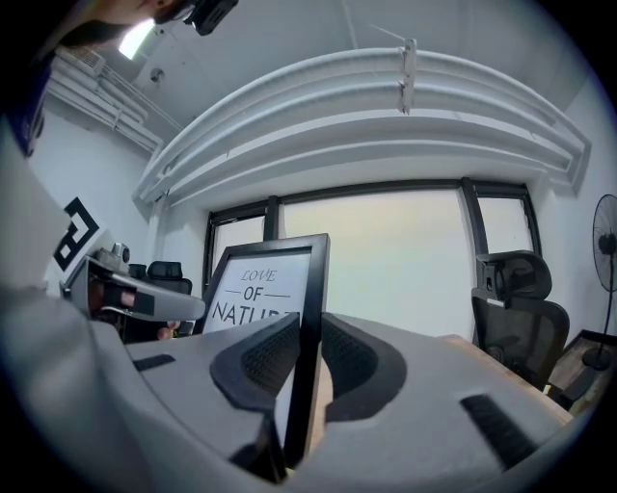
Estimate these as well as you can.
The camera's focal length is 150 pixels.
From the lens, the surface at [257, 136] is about 31 inches away.
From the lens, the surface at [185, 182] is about 48 inches away.
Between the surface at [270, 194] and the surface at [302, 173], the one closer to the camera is the surface at [302, 173].
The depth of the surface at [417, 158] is 28 inches.
